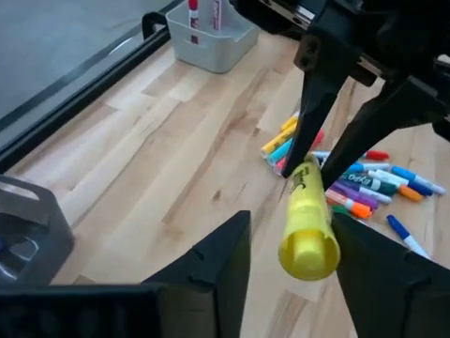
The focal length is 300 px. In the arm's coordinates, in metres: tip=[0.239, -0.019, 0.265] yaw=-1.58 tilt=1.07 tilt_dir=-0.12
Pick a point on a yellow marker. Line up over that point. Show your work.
Yellow marker: pixel (309, 248)
Where the gripper would land: (291, 224)
Error right in the picture ~ 0.000 m
Error up in the picture ~ -0.016 m
Picture right, in the arm's axes = (cos(yaw), sin(yaw)) = (cos(-1.58), sin(-1.58)) = (-0.009, -1.000)
Picture up, in the arm's axes = (-sin(yaw), cos(yaw)) = (1.000, -0.009)
Move = error right * picture right + error up * picture up = 0.000 * (-0.009, -1.000) + (-0.016) * (1.000, -0.009) = (-0.016, 0.000) m
Goal = tip + move = (0.239, -0.019) + (-0.016, 0.000) = (0.223, -0.019) m
Length of the move = sqrt((-0.016)**2 + 0.000**2) = 0.016 m
Already lined up (within 0.02 m)? 0.016 < 0.02, so yes
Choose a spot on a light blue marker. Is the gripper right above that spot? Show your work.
Light blue marker: pixel (401, 172)
Where the gripper would land: (291, 224)
Error right in the picture ~ 0.258 m
Error up in the picture ~ 0.259 m
Picture right, in the arm's axes = (cos(yaw), sin(yaw)) = (cos(-1.58), sin(-1.58)) = (-0.009, -1.000)
Picture up, in the arm's axes = (-sin(yaw), cos(yaw)) = (1.000, -0.009)
Move = error right * picture right + error up * picture up = 0.258 * (-0.009, -1.000) + 0.259 * (1.000, -0.009) = (0.257, -0.260) m
Goal = tip + move = (0.239, -0.019) + (0.257, -0.260) = (0.496, -0.279) m
Length of the move = sqrt(0.257**2 + (-0.260)**2) = 0.366 m
Lined up (within 0.02 m)? 0.366 >= 0.02, so no
